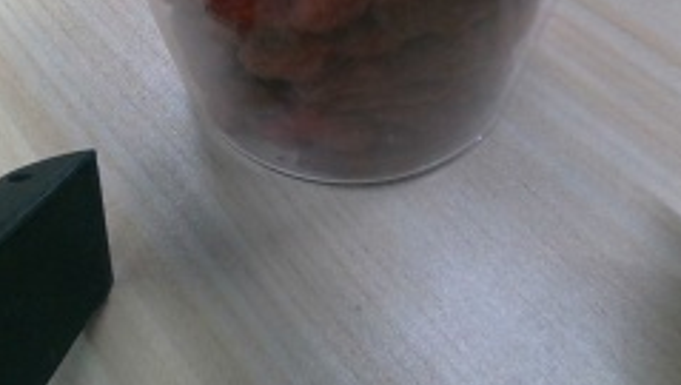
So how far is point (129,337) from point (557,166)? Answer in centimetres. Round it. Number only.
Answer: 9
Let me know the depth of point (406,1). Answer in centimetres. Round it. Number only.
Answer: 9
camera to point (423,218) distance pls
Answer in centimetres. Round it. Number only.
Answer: 12
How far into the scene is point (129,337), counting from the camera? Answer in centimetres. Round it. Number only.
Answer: 12
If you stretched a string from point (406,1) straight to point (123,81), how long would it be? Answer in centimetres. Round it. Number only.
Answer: 7
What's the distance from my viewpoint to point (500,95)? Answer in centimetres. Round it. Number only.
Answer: 12
